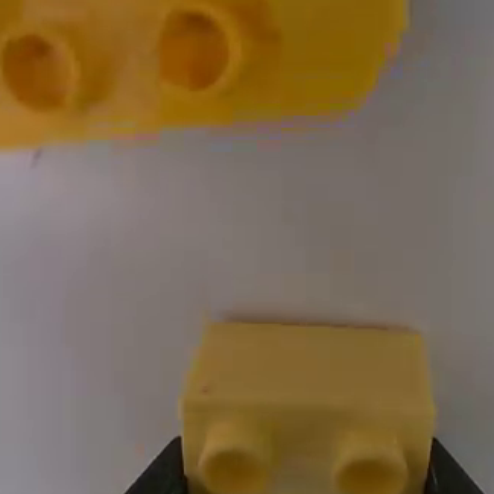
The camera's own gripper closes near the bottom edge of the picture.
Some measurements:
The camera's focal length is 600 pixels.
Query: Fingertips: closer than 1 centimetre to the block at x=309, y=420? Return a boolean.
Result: false
